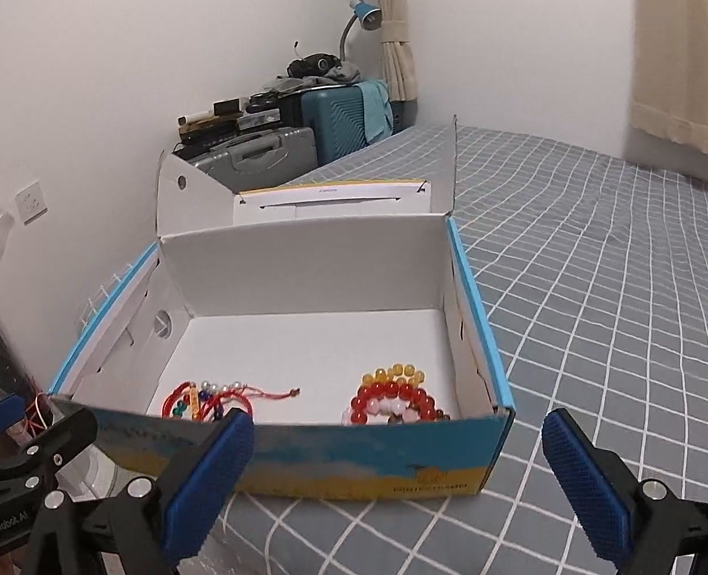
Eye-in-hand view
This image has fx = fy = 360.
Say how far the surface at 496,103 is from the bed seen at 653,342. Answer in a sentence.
The straight-line distance between the surface at 496,103 and the bed seen at 653,342 is 111.7 centimetres.
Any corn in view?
nope
